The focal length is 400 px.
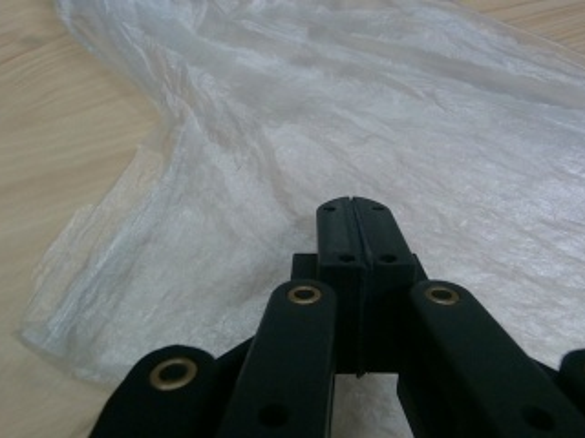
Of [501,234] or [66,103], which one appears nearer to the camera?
[501,234]

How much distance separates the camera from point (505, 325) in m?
0.10

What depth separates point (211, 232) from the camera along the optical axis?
0.12 metres

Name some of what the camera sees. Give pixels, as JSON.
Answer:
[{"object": "crinkled film", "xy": [436, 156]}]

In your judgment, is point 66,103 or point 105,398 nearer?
point 105,398

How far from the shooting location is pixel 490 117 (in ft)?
0.45

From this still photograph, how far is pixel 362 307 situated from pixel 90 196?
0.09 meters

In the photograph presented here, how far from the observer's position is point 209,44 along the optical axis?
15.7 cm

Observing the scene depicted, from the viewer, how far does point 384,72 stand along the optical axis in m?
0.15

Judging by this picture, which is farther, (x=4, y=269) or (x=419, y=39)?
(x=419, y=39)

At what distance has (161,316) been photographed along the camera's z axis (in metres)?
0.11

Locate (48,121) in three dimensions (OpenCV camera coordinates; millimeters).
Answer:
(-84, -34, 140)

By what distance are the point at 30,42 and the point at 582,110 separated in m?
0.21

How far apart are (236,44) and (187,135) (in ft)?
0.16

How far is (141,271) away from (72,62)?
94 millimetres

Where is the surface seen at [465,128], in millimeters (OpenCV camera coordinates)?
(60, -32, 135)

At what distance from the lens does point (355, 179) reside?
4.95 inches

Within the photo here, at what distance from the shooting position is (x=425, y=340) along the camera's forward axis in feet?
0.21
